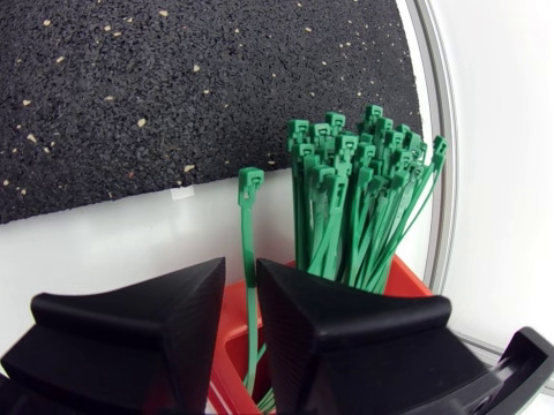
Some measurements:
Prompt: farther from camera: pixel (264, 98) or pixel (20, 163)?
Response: Pixel (264, 98) sits farther back.

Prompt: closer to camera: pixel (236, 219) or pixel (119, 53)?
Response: Pixel (119, 53) sits closer.

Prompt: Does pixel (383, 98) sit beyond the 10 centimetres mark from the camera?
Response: Yes.

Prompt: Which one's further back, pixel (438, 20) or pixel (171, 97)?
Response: My answer is pixel (438, 20).

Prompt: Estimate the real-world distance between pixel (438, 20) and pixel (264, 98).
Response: Best guess: 41.1 centimetres.

